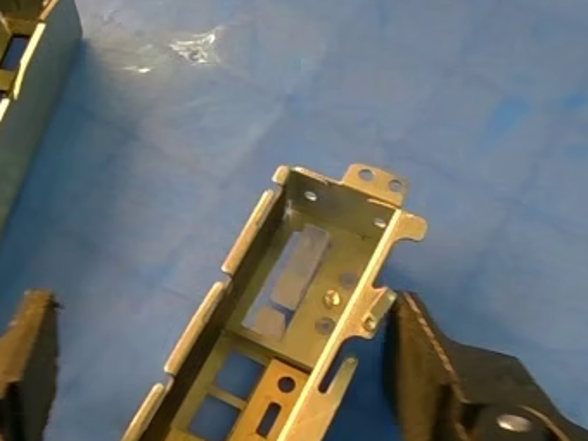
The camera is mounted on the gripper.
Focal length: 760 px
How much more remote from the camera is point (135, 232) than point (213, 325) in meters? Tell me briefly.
The extra depth of point (135, 232) over point (213, 325) is 0.028 metres.
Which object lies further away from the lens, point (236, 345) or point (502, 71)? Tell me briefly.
Looking at point (236, 345) and point (502, 71), the one further back is point (502, 71).
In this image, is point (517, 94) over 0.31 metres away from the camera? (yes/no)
no
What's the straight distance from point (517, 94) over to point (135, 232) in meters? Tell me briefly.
As the crow flies, point (517, 94) to point (135, 232) is 0.117 metres.
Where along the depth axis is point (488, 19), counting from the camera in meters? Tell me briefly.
Point (488, 19) has a depth from the camera of 0.247 metres.
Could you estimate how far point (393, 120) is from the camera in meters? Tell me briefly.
Point (393, 120) lies at roughly 0.228 metres from the camera.
